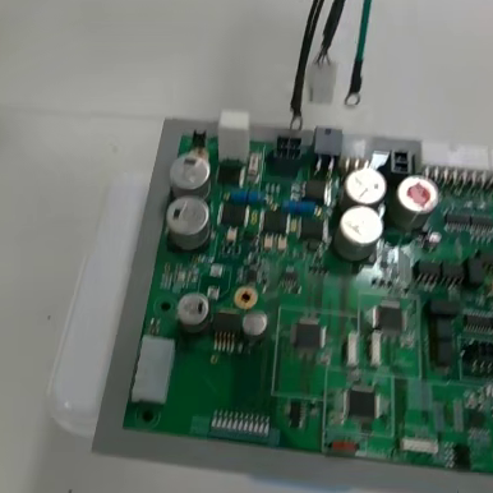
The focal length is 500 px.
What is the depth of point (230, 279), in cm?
21.7
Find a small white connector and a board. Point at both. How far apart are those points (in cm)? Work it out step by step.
Small white connector: at (234, 133), depth ~ 22.6 cm
Board: at (332, 354), depth ~ 20.3 cm
Offset in the image plane ~ 10.3 cm
Depth offset = 22.6 - 20.3 = 2.3 cm
Straight-line distance = sqrt(offset in the image plane**2 + depth offset**2) = sqrt(10.3**2 + 2.3**2) = 10.6 cm
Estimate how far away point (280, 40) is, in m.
0.475
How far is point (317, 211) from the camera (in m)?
0.229
